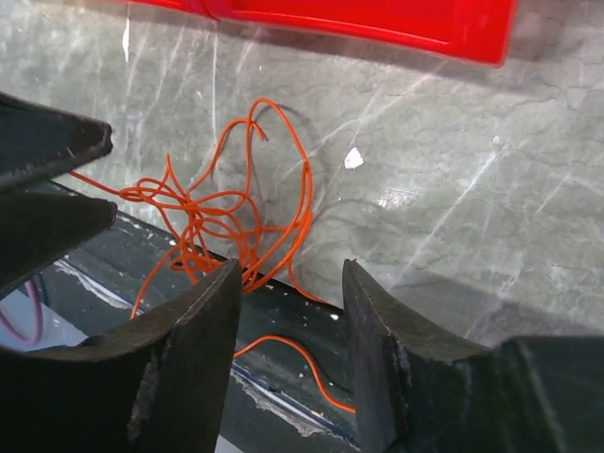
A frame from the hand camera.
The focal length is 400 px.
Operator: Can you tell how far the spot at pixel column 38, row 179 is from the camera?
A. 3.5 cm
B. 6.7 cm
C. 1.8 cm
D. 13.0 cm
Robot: D. 13.0 cm
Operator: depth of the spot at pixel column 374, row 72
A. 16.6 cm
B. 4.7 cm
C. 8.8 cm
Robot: A. 16.6 cm
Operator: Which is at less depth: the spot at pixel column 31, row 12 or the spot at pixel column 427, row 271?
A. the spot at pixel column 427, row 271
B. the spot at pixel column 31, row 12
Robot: A. the spot at pixel column 427, row 271
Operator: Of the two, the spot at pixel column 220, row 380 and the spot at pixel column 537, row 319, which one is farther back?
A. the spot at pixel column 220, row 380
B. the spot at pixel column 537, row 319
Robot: B. the spot at pixel column 537, row 319
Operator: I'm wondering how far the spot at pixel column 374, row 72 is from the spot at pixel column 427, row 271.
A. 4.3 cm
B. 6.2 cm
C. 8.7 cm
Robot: C. 8.7 cm
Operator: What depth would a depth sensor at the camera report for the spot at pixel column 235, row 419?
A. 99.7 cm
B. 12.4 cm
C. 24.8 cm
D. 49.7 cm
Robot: C. 24.8 cm
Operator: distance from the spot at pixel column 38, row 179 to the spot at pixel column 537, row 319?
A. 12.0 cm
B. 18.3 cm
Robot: B. 18.3 cm
